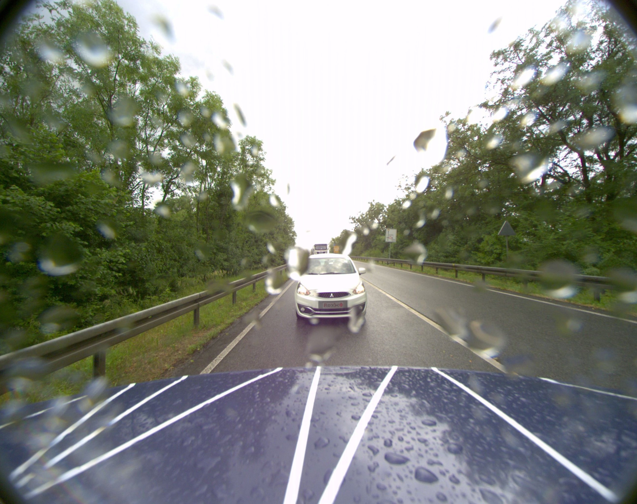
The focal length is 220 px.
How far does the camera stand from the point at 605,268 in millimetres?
7215

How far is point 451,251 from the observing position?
1659 cm

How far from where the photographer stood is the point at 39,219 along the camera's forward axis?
14.9 ft

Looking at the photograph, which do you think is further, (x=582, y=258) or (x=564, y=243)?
(x=564, y=243)

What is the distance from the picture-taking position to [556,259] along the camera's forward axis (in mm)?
8900

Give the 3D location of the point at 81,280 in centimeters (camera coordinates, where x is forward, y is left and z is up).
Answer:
(521, 555, -61)

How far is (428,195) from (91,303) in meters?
30.9

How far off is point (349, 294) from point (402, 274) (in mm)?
11242

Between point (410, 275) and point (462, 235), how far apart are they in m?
5.87

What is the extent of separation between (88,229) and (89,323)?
7.87 feet

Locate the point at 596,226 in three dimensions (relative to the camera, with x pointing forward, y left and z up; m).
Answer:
(9.43, -11.68, 1.20)

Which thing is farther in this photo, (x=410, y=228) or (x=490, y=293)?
(x=410, y=228)

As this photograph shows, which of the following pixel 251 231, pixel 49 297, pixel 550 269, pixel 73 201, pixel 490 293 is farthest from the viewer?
pixel 251 231

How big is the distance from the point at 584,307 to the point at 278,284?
34.2 feet

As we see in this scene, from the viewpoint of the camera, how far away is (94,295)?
16.6 ft

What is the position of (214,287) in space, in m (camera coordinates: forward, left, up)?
(11.00, 5.15, -1.61)

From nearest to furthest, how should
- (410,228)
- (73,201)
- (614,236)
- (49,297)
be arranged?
(49,297) < (73,201) < (614,236) < (410,228)

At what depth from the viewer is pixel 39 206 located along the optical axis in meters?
4.78

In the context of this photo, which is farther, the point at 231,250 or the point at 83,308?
the point at 231,250

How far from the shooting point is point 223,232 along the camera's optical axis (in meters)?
15.6

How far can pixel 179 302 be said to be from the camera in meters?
7.93

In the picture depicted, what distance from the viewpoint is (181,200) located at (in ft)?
31.5

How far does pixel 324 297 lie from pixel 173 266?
714 centimetres
